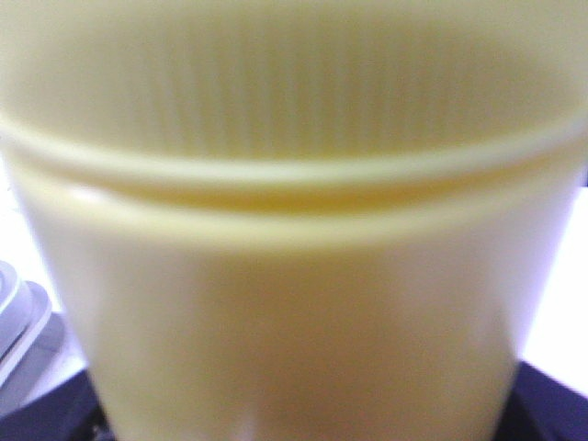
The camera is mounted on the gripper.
Q: How far does the spot at pixel (x=305, y=299) lie from the point of view of this shot?
A. 9.6 cm
B. 6.3 cm
C. 14.6 cm
A: C
Q: So how far away from us is the spot at pixel (x=323, y=338) in this picture?
A. 25.1 cm
B. 12.8 cm
A: B
Q: How far from the spot at pixel (x=305, y=299) is the spot at pixel (x=311, y=66)?
A. 29.9 cm
B. 15.4 cm
A: B
Q: Which one is more distant from the lens: the spot at pixel (x=254, y=266) or the spot at pixel (x=311, y=66)?
A. the spot at pixel (x=311, y=66)
B. the spot at pixel (x=254, y=266)
A: A
